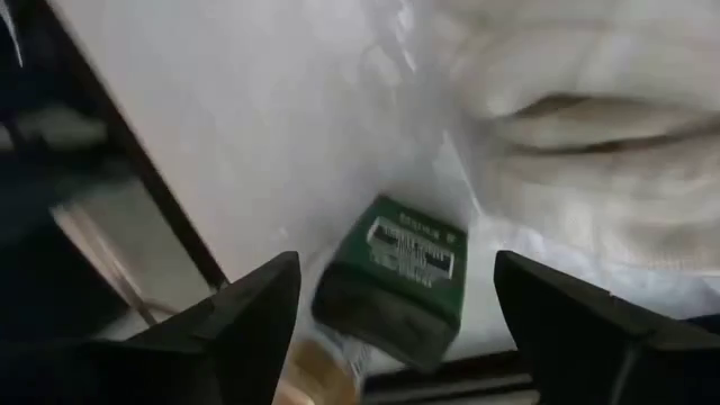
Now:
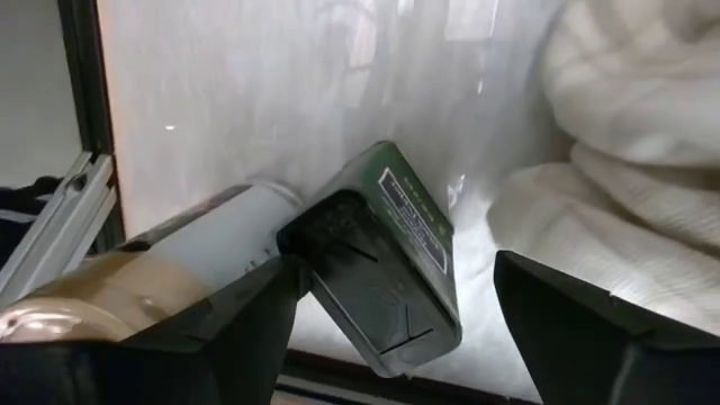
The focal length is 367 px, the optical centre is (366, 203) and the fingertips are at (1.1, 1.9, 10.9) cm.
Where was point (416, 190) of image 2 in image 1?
[416, 219]
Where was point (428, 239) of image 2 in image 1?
[430, 256]
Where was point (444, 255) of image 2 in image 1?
[452, 259]
